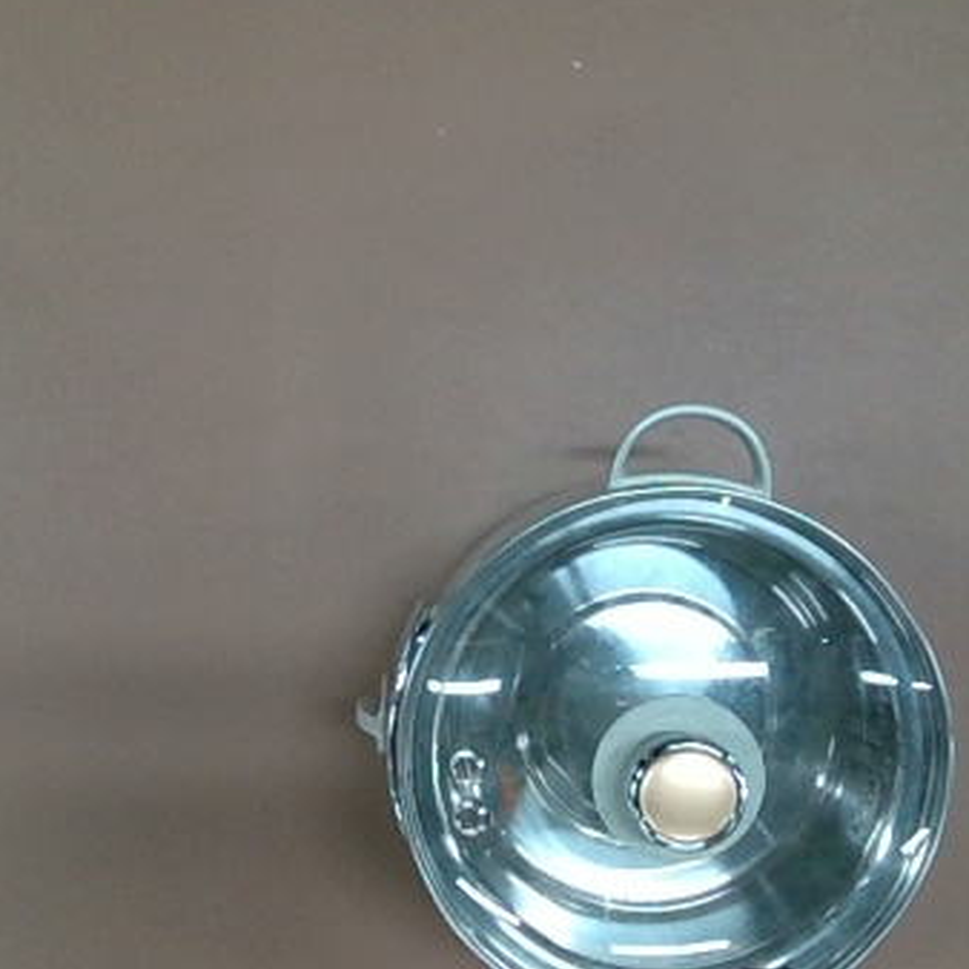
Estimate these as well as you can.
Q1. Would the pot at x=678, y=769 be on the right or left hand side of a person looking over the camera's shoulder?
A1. right

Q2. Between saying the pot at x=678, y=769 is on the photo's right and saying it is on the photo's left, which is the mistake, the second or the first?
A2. the second

